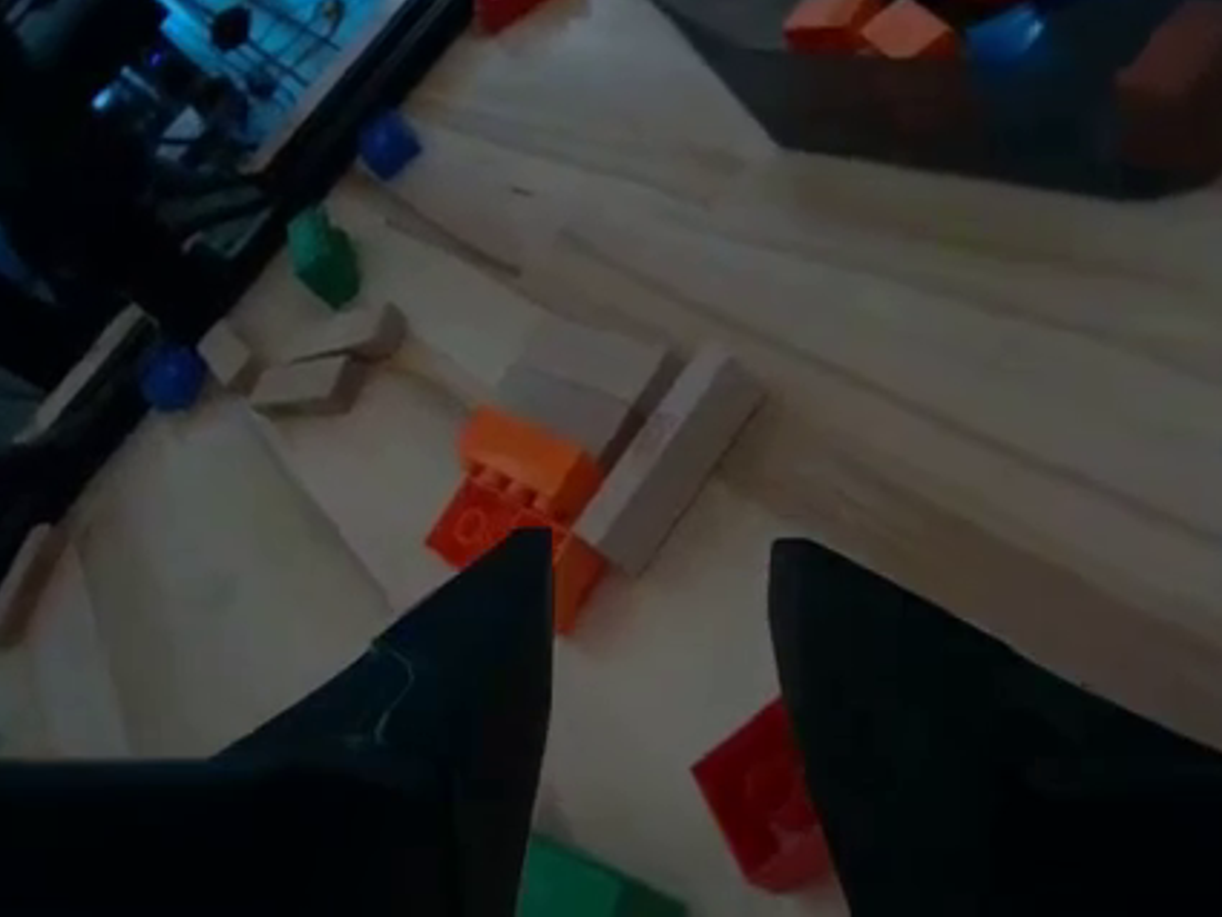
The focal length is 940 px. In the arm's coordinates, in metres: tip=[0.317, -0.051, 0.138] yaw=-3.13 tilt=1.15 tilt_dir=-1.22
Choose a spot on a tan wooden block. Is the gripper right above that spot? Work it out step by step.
Tan wooden block: pixel (705, 409)
Spot straight below the gripper: (1045, 839)
Gap right in the picture ≈ -0.060 m
Gap up in the picture ≈ 0.135 m
Picture right, in the arm's axes = (cos(yaw), sin(yaw)) = (cos(-3.13), sin(-3.13)) = (-1.000, -0.012)
Picture up, in the arm's axes = (-sin(yaw), cos(yaw)) = (0.012, -1.000)
Move = gap right × picture right + gap up × picture up = -0.060 × (-1.000, -0.012) + 0.135 × (0.012, -1.000) = (0.062, -0.134) m
Goal = tip + move = (0.317, -0.051) + (0.062, -0.134) = (0.379, -0.185) m
Distance to move = √(0.062² + (-0.134)²) = 0.148 m
Lined up (within 0.02 m)? 0.148 ≥ 0.02, so no
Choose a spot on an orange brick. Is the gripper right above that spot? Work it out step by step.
Orange brick: pixel (835, 12)
Spot straight below the gripper: (1045, 839)
Gap right in the picture ≈ 0.017 m (measured parallel to the ground, though from here the point appears left of the landing spot)
Gap up in the picture ≈ 0.275 m
Picture right, in the arm's axes = (cos(yaw), sin(yaw)) = (cos(-3.13), sin(-3.13)) = (-1.000, -0.012)
Picture up, in the arm's axes = (-sin(yaw), cos(yaw)) = (0.012, -1.000)
Move = gap right × picture right + gap up × picture up = 0.017 × (-1.000, -0.012) + 0.275 × (0.012, -1.000) = (-0.014, -0.275) m
Goal = tip + move = (0.317, -0.051) + (-0.014, -0.275) = (0.303, -0.326) m
Distance to move = √((-0.014)² + (-0.275)²) = 0.275 m
Lined up (within 0.02 m)? 0.275 ≥ 0.02, so no
